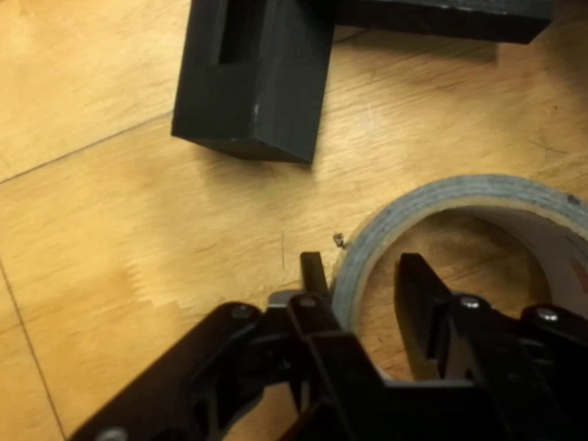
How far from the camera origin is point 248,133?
0.138 m

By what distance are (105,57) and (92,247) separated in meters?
0.084

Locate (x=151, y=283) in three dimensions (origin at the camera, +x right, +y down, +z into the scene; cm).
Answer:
(-6.1, 2.7, 19.2)

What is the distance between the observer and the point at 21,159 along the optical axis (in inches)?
7.81

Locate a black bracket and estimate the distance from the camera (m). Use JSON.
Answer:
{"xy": [255, 92], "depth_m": 0.139}

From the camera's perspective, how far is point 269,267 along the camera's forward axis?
18.8 centimetres

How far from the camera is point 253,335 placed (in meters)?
0.115

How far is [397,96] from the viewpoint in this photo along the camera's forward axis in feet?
0.609

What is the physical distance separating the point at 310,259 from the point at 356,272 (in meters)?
0.018

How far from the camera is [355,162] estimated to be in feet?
0.612

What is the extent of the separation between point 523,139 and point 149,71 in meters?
0.158

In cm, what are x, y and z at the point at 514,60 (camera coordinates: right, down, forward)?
(8.8, -6.4, 18.2)

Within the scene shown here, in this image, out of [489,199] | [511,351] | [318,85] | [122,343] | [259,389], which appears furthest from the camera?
[122,343]

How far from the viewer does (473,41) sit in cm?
18.4

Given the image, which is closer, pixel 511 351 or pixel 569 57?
pixel 511 351

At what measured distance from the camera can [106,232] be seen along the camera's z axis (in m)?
0.194

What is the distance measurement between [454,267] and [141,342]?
0.441ft

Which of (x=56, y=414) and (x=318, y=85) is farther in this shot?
(x=56, y=414)
